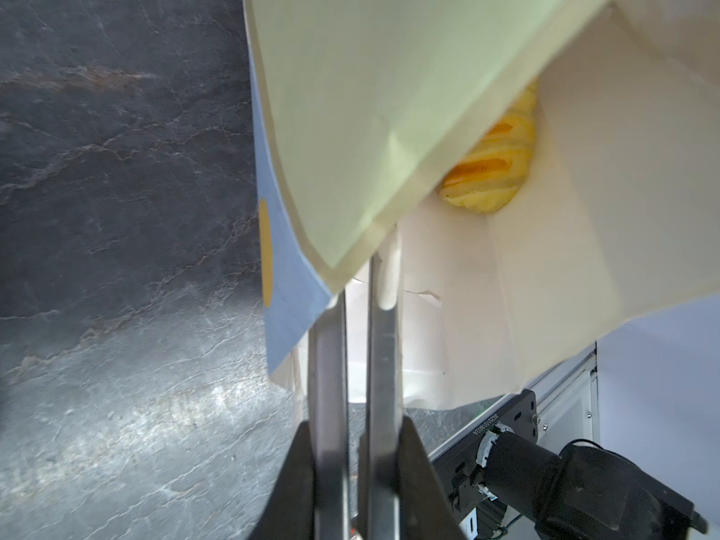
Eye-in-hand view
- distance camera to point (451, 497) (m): 0.305
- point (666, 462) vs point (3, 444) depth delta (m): 0.357
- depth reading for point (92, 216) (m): 0.145
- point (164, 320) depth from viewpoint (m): 0.165
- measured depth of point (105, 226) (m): 0.148
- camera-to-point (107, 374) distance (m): 0.151
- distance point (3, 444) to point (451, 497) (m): 0.333
